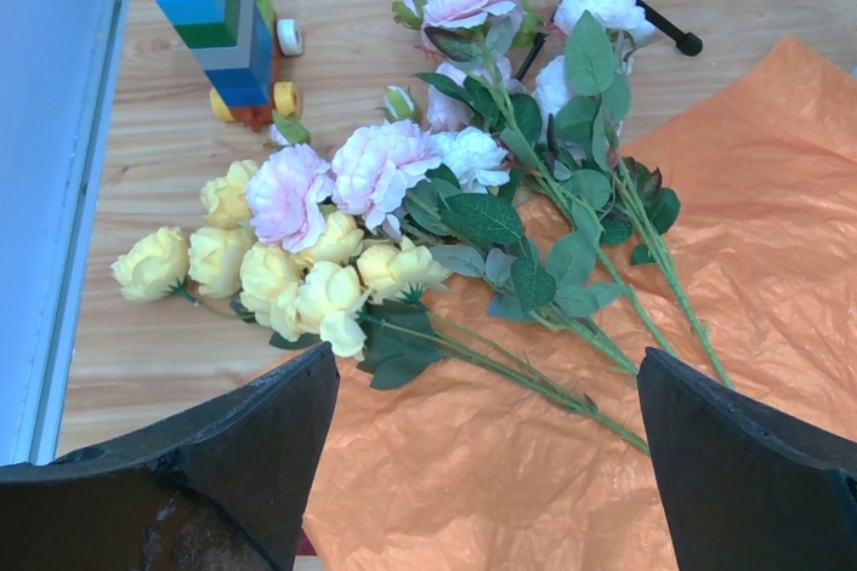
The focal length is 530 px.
**Question:** What side-to-side motion aligns the claw with the orange-yellow paper near column 832, row 239?
**Answer:** 25 centimeters right

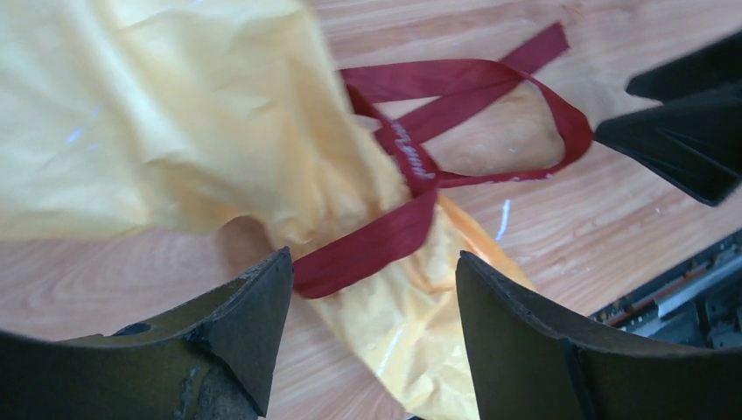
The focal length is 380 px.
**Question:** What side-to-side motion aligns the claw with the orange-yellow paper near column 181, row 129?
**Answer:** 6 centimeters left

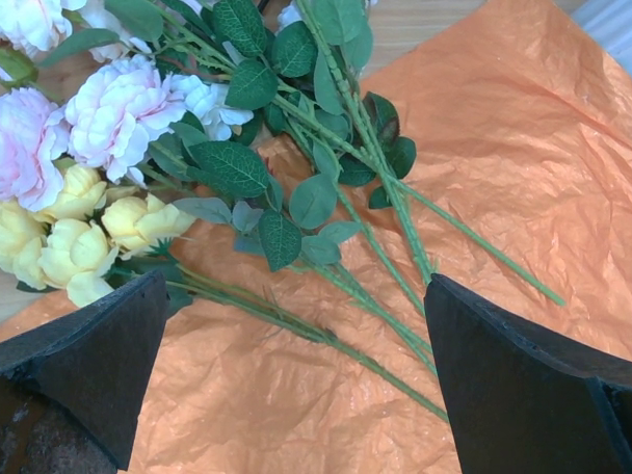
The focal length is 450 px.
**Question:** What side-to-side motion aligns the claw with the orange-yellow paper near column 556, row 162?
**Answer:** 21 centimeters right

